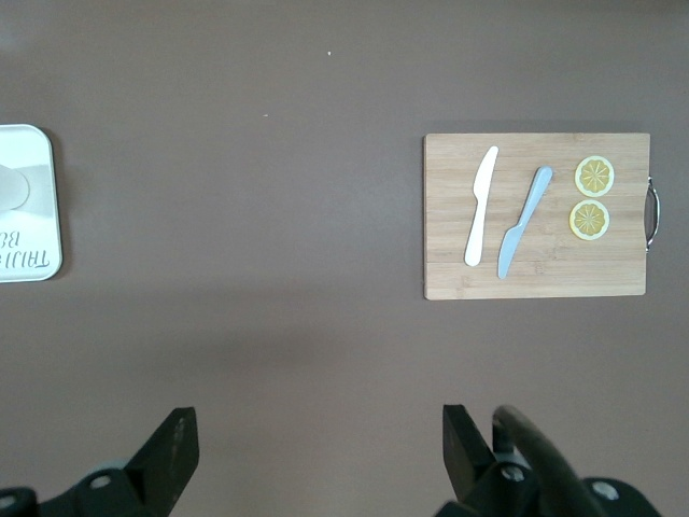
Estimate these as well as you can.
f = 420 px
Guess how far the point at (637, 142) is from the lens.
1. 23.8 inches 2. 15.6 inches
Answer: 1.
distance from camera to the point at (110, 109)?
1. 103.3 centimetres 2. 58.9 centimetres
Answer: 2.
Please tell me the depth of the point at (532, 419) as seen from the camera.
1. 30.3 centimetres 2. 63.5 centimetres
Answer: 2.
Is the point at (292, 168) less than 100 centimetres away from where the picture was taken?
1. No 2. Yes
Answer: 2.
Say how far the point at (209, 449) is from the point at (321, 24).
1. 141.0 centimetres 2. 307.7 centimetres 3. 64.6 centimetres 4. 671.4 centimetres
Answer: 3.
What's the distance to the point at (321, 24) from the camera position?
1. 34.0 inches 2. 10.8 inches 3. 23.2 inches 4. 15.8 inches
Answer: 3.
